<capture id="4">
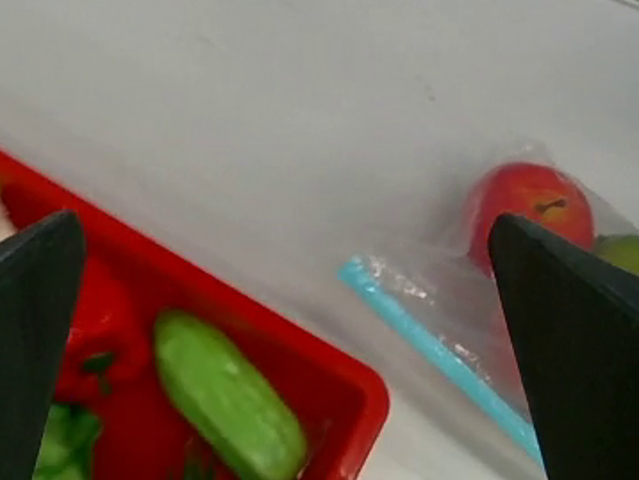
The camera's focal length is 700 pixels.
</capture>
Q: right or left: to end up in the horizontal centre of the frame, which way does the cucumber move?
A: right
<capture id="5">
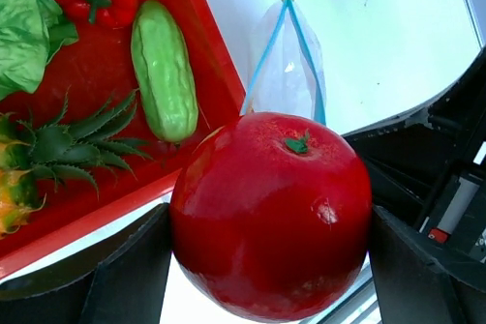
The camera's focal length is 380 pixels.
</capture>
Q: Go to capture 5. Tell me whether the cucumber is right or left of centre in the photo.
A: left
